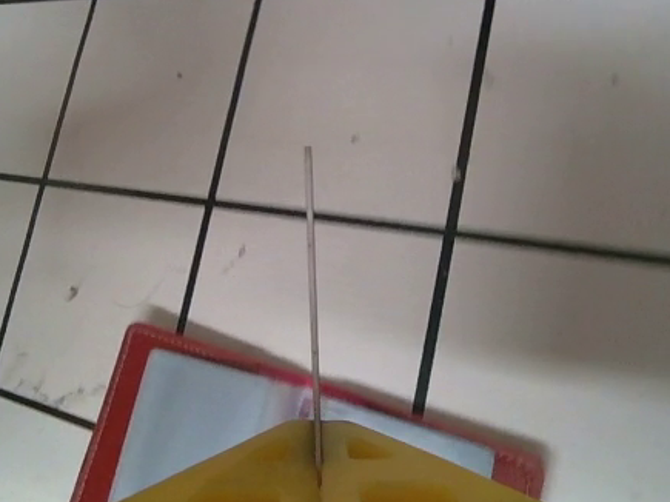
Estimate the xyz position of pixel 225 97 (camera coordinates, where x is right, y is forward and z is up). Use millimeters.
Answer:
(-47, 256, 65)

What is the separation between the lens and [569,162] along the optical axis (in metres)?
0.199

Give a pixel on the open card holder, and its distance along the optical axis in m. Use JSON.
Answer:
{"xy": [191, 419], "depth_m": 0.231}

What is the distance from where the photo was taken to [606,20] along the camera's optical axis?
0.202 meters

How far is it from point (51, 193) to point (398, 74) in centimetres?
17.4

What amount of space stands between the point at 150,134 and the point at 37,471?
154 millimetres

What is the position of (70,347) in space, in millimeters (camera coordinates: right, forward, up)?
(-116, 262, -42)

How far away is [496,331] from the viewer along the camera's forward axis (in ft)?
0.647

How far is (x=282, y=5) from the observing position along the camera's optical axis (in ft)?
0.833

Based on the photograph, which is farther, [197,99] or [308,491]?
[197,99]

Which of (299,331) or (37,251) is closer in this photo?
(299,331)

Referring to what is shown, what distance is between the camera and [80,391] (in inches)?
10.06

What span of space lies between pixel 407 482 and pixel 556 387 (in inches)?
5.15

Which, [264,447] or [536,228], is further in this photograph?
[536,228]

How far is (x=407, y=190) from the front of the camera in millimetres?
218

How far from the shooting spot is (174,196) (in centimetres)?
25.6

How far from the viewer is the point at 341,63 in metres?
0.238

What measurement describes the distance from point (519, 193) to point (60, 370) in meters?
0.203
